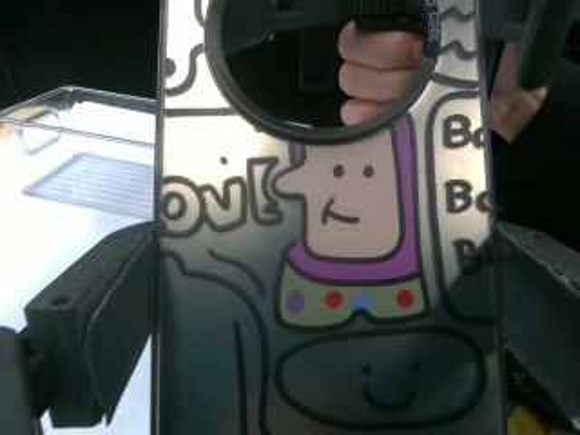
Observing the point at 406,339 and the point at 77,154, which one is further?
the point at 77,154

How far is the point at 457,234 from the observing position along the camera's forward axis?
0.080 m

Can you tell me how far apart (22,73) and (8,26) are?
13.4cm

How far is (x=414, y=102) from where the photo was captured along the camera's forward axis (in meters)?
0.083

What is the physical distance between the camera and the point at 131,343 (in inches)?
3.01

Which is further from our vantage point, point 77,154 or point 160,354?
point 77,154

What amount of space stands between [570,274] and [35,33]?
1.436m

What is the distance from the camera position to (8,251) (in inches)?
11.39

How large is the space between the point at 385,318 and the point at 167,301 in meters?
0.044

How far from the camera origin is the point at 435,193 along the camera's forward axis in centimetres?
8.1

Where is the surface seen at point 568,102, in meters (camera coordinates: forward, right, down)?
(0.240, 0.169, -0.070)

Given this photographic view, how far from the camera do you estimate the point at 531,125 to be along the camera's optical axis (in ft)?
0.803

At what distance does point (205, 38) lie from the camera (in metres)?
0.084

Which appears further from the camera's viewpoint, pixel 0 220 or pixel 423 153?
pixel 0 220

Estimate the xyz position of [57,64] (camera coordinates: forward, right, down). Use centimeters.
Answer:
(116.9, -70.4, -46.3)

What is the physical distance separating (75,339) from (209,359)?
0.086 feet

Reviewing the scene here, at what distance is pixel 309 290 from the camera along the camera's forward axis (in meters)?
0.079
